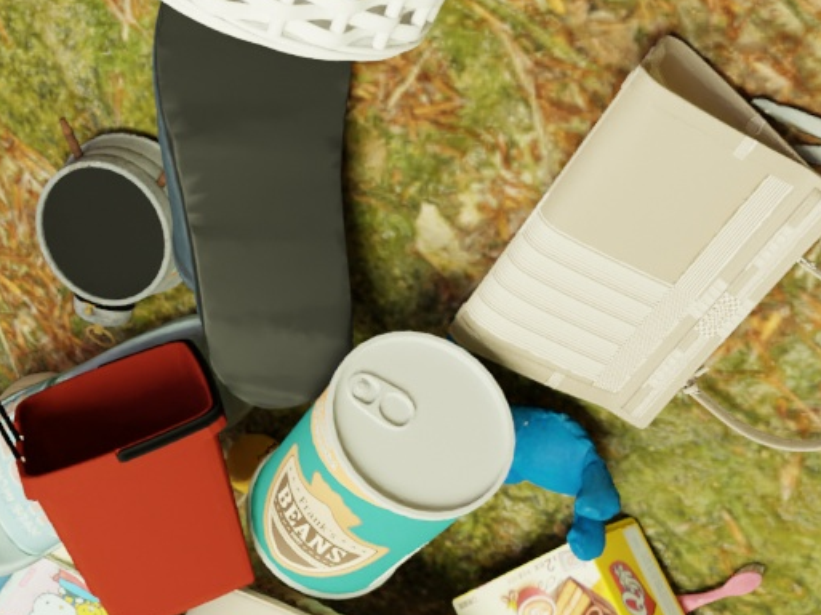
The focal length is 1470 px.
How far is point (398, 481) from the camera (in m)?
0.741
